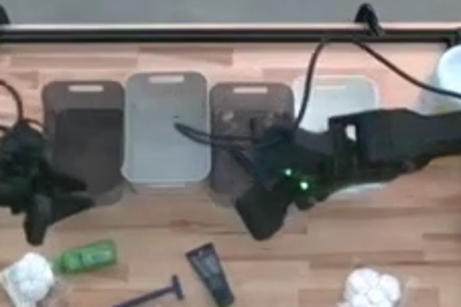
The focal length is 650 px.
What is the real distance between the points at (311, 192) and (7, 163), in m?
0.379
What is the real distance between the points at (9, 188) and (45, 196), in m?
0.057
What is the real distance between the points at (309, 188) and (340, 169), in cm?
8.1
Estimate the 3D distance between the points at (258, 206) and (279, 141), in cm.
11.2
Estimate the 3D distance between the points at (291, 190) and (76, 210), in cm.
28.3
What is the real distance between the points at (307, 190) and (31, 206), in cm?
33.8
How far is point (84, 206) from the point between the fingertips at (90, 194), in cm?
3.2
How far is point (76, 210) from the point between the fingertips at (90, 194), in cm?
4.0
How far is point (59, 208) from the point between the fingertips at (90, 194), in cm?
5.9
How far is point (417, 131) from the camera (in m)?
0.704
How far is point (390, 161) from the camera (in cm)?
69.9
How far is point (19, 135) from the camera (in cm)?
80.9
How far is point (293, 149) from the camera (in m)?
0.727
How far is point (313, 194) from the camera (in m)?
0.812
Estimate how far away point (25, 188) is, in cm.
82.0
